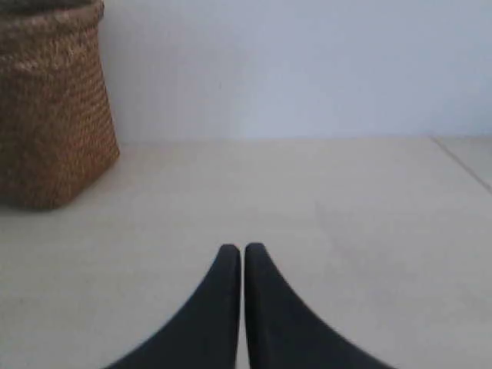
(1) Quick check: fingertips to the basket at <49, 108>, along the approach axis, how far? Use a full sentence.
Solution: Ignoring sideways offset, the basket at <49, 108> is ahead of the fingertips along the gripper's axis by 357 mm.
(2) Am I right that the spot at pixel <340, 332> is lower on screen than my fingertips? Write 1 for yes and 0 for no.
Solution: 1.
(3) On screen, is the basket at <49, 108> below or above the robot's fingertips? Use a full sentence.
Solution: In the picture, the basket at <49, 108> is above the robot's fingertips.
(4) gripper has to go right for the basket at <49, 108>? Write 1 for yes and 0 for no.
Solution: 0
